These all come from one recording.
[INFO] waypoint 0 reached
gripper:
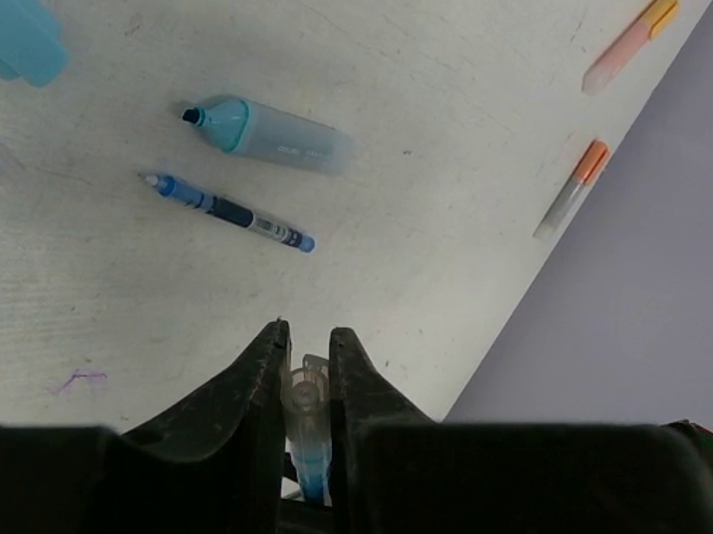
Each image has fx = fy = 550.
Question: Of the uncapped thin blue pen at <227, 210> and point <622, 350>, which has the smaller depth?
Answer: The uncapped thin blue pen at <227, 210>

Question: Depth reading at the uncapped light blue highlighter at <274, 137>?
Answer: 241 mm

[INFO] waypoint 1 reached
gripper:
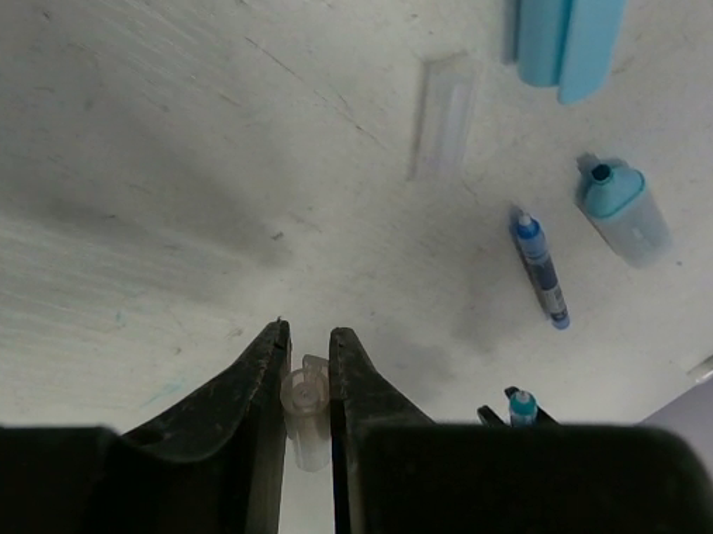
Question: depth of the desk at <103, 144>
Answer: 117 mm

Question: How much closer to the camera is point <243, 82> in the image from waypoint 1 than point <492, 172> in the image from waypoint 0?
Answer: 331 mm

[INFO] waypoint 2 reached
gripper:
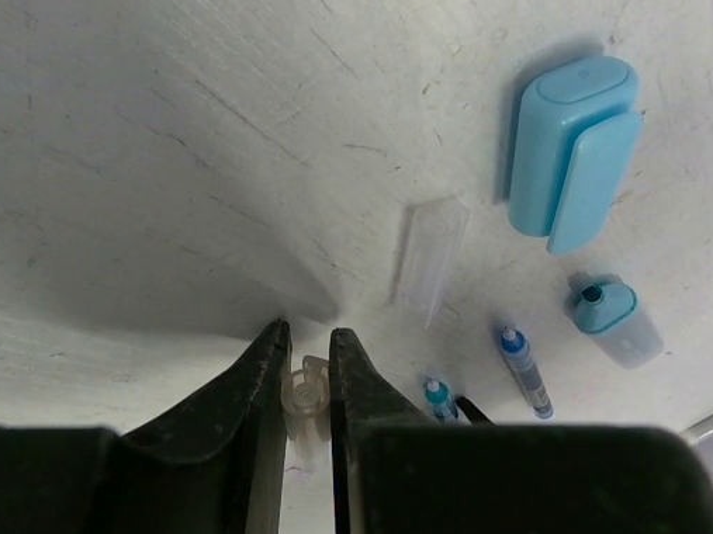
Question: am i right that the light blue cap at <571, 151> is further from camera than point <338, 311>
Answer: Nope

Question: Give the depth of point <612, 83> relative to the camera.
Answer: 108 mm

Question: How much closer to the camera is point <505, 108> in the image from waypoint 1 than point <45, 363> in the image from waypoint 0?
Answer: 70 mm

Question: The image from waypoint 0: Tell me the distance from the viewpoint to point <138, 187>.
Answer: 222 mm

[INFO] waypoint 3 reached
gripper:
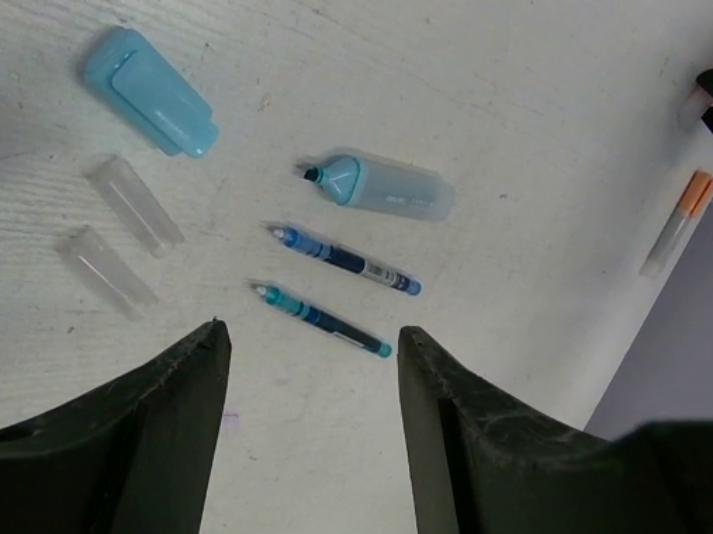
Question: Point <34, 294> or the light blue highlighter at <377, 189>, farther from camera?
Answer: The light blue highlighter at <377, 189>

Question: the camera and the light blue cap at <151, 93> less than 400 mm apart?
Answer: Yep

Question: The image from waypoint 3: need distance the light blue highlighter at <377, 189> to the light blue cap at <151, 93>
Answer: 121 mm

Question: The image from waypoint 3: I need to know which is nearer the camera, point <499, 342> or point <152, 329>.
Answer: Point <152, 329>

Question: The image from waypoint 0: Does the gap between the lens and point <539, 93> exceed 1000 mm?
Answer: Nope

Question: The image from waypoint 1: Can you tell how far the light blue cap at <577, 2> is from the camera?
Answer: 123 mm

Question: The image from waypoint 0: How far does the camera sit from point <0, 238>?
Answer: 191 mm

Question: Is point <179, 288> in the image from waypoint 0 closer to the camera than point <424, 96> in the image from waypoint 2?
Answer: Nope

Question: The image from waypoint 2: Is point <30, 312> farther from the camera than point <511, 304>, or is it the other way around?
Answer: Point <511, 304>

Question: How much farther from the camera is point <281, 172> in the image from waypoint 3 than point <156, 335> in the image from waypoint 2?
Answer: 115 mm

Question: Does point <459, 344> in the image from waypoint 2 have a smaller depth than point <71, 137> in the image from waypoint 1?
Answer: Nope

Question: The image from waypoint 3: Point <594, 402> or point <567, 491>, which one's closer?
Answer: Point <567, 491>

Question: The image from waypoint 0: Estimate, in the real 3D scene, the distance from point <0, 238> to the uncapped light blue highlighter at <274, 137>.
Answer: 115 mm

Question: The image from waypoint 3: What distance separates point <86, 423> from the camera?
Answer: 79 mm

